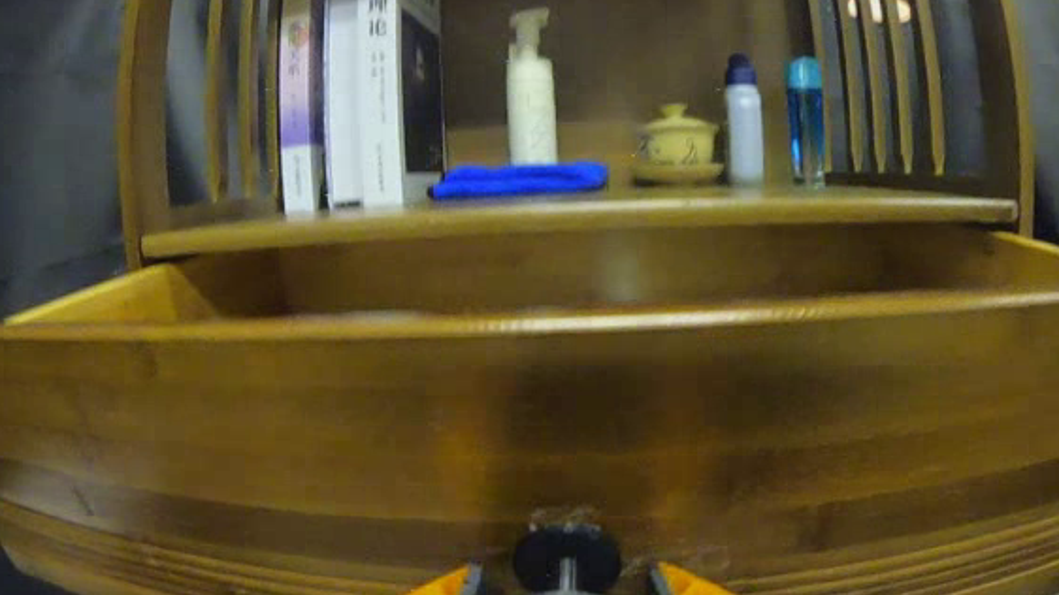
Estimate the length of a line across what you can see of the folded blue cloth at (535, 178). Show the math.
Actual size ≈ 14.1 cm
Edge pixels: (435, 183), (607, 176)
Size in the image = √((607 - 435)² + (183 - 176)²) = 172 px
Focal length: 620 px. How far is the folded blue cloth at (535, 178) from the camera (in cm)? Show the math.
Distance = focal length · actual size / size in the image = 620 · 14.1 / 172 = 50.8 cm
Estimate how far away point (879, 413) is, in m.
0.139
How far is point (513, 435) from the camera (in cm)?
14.3
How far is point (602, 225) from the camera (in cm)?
30.0
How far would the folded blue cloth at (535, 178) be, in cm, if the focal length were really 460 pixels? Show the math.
Distance = focal length · actual size / size in the image = 460 · 14.1 / 172 = 37.7 cm
